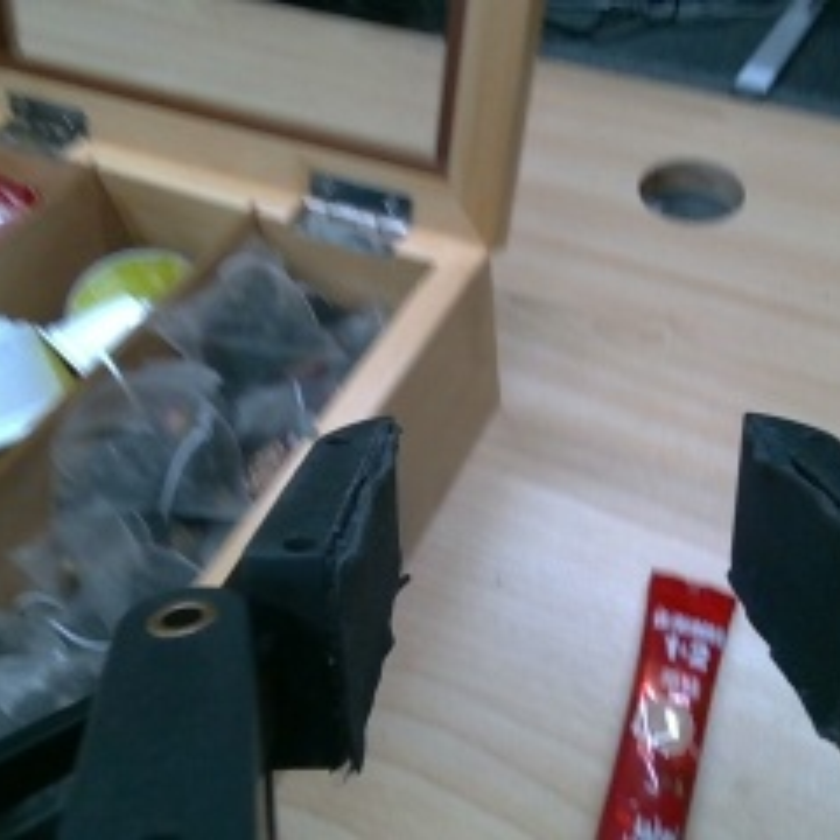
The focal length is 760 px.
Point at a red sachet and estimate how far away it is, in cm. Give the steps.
Pixel: (691, 607)
Opposite edges: (631, 705), (706, 720)
Span in the image = √((706 - 631)² + (720 - 705)²) = 76 px
Real span ≈ 2.1 cm
Depth = focal length × real span / span in the image = 760 × 2.1 / 76 = 21.0 cm
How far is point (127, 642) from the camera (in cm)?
6.3
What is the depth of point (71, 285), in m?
0.267
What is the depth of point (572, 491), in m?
0.263
